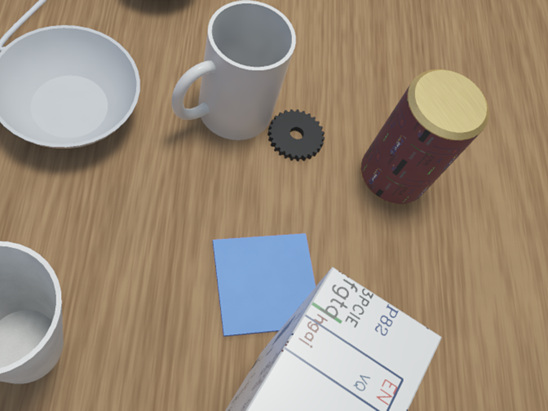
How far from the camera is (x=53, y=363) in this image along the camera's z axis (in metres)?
0.427

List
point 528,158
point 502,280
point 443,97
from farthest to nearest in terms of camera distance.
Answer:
point 528,158, point 502,280, point 443,97

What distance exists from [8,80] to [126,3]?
0.157 metres

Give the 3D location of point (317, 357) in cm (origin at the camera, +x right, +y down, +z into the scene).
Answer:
(2.0, 7.0, 27.6)

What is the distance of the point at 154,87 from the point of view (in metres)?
0.566

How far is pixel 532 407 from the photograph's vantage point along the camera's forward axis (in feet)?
1.645

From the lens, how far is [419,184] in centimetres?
52.2

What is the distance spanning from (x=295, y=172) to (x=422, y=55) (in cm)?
21.2

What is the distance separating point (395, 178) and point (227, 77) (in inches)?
6.66

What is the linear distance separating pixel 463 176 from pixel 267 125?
0.650 feet

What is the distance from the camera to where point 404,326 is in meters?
0.291

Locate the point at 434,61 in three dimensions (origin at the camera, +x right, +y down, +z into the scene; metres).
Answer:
(0.172, -0.155, 0.647)

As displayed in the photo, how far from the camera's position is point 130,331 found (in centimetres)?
46.4

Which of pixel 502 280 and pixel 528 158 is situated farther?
pixel 528 158

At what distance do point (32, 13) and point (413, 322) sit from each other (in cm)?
48.3

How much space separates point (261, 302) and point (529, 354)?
0.236 meters

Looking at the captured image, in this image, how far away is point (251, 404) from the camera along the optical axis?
26.1cm

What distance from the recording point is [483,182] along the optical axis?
0.590 meters

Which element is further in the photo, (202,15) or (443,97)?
(202,15)

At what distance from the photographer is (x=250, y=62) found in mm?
560

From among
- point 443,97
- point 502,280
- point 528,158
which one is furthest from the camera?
point 528,158

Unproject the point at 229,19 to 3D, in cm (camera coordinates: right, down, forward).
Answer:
(-3.8, -15.8, 50.4)
